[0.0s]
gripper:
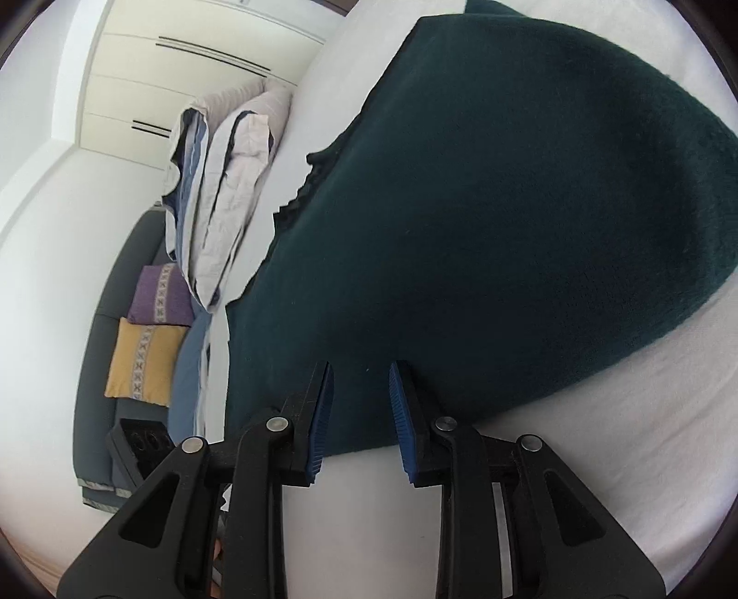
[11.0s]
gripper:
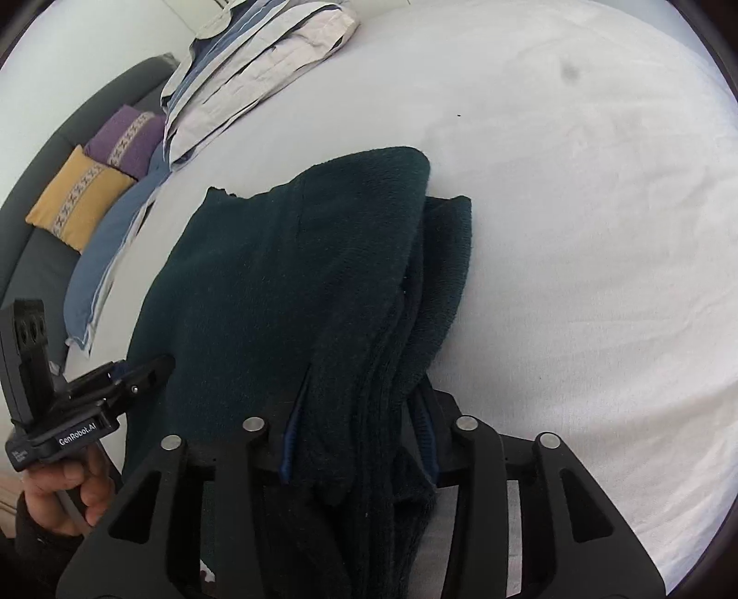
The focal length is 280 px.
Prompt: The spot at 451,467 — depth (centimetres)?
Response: Its depth is about 6.0 centimetres.

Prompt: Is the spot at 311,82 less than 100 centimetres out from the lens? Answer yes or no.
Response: Yes.

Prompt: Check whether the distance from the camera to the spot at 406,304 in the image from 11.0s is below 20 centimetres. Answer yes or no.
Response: Yes.

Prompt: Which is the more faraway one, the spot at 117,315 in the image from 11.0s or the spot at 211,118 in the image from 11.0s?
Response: Farther: the spot at 211,118 in the image from 11.0s

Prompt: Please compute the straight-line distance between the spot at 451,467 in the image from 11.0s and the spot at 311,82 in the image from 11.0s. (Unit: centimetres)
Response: I get 54.3 centimetres.

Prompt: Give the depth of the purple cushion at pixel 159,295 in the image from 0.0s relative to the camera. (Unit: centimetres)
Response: The depth is 116.9 centimetres.

